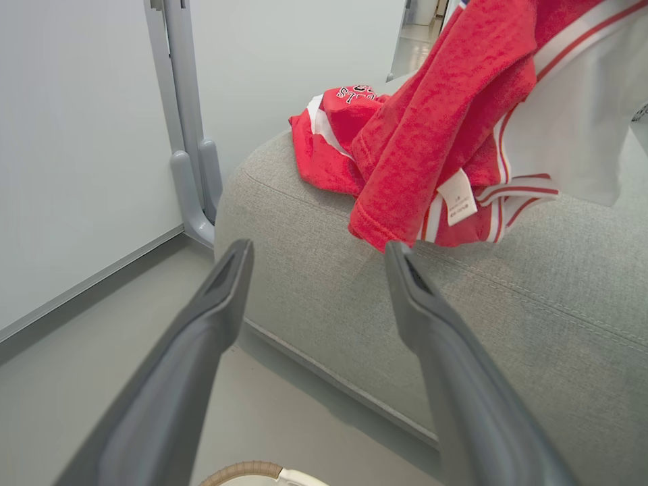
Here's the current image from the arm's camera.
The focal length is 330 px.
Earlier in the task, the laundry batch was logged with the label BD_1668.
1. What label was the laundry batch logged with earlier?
The laundry batch was logged with the label BD_1668.
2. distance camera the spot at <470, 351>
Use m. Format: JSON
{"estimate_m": 0.071}
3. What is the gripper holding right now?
Nothing
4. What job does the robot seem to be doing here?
Picking up clothes
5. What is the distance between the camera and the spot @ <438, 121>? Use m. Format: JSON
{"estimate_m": 0.204}
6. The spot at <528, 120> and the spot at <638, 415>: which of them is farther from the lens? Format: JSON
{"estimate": "spot at <638, 415>"}
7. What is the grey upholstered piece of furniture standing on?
The floor
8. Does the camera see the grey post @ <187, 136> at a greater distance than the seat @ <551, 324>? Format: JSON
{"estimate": true}
